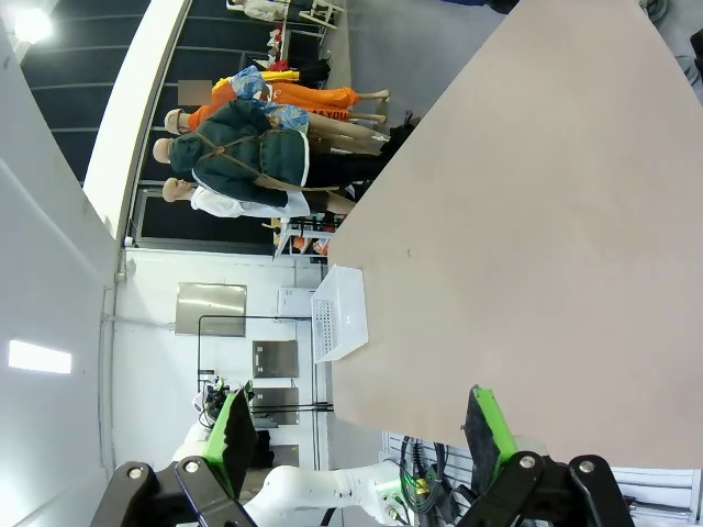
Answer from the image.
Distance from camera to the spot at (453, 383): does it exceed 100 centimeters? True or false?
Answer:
false
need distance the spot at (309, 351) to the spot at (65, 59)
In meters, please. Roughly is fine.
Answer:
5.04 meters
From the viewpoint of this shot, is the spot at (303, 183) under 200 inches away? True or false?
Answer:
true
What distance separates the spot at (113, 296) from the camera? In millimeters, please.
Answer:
3775 millimeters
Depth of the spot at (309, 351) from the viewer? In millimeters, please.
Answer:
4431 millimeters
